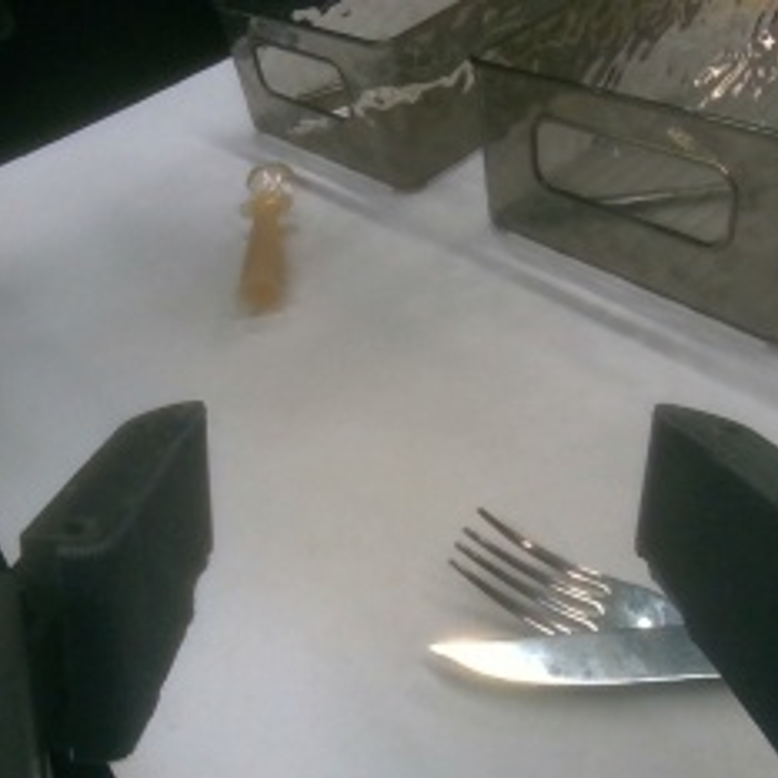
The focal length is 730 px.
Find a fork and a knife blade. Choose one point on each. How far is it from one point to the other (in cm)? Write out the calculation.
Fork: at (565, 596), depth ≈ 20.2 cm
Knife blade: at (612, 659), depth ≈ 18.4 cm
Difference in the image plane ≈ 1.3 cm
Depth difference = 20.2 - 18.4 = 1.8 cm
Straight-line distance = √(difference in the image plane² + depth difference²) = √(1.3² + 1.8²) = 2.2 cm
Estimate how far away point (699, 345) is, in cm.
25.8
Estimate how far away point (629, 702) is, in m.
0.180
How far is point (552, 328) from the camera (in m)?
0.279
